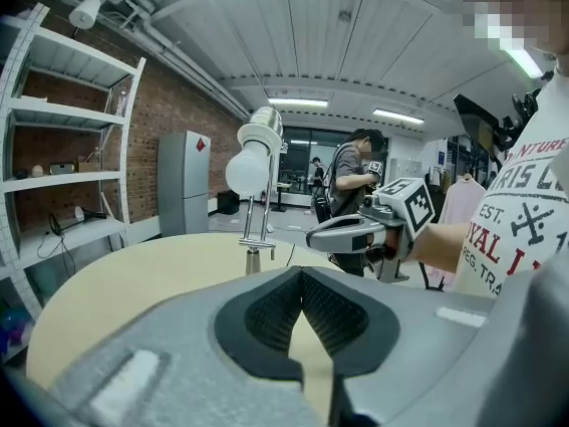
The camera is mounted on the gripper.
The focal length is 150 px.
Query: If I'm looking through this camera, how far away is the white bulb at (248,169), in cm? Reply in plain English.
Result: From the lens, the white bulb at (248,169) is about 15.3 cm away.
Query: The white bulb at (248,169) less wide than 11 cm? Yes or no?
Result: Yes
